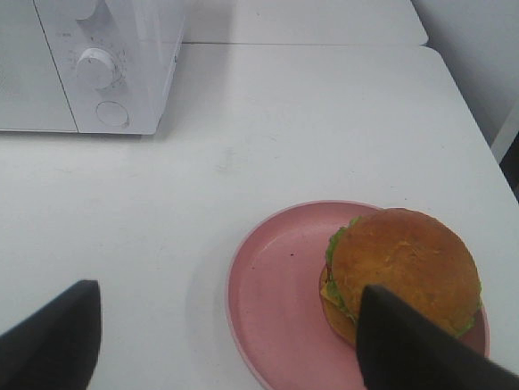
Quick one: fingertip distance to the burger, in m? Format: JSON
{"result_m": 0.203}
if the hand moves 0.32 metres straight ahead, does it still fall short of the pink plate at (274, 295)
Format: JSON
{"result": false}
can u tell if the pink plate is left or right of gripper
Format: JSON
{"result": "right"}
